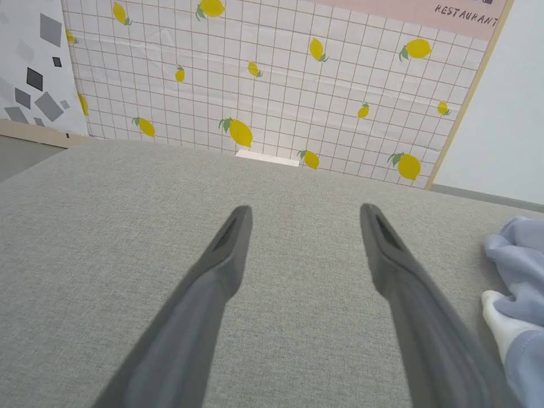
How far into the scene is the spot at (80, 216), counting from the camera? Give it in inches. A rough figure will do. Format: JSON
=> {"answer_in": 12}
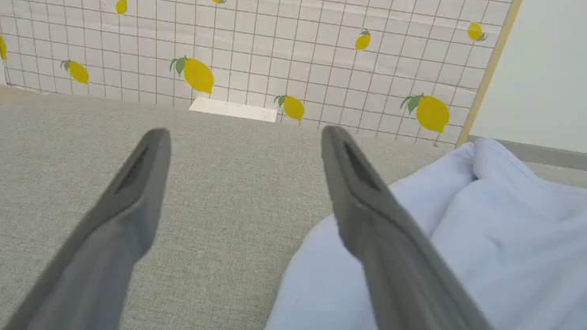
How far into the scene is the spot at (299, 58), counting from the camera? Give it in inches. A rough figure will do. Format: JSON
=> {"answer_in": 37}
